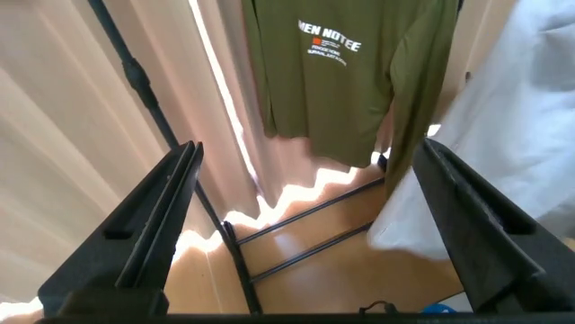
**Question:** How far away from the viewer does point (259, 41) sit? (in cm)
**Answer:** 70.2

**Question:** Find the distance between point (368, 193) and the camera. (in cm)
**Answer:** 124.6

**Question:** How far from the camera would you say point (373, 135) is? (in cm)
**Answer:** 73.6

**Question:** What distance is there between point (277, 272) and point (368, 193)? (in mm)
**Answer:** 502

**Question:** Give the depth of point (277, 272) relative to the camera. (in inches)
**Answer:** 42.6

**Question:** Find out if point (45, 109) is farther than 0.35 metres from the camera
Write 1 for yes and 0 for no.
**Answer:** 1

